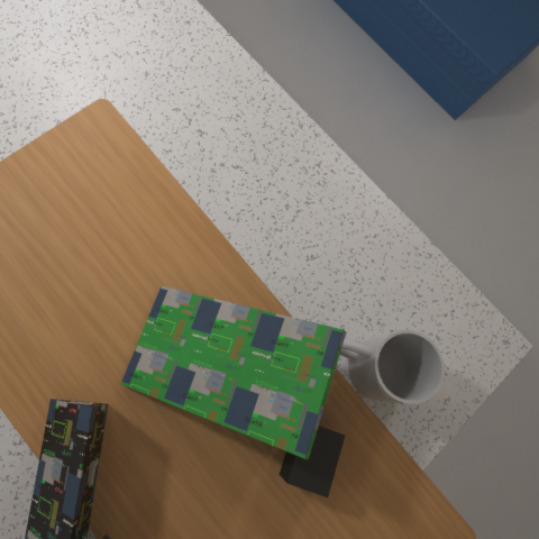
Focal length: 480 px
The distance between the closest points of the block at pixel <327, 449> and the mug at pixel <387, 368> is 5.1 centimetres.
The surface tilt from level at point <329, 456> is 0 degrees.
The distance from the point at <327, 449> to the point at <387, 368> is 12.3 centimetres.
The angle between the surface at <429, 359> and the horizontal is 90 degrees.
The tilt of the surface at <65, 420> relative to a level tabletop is 54 degrees.
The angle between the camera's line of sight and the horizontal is 74 degrees.
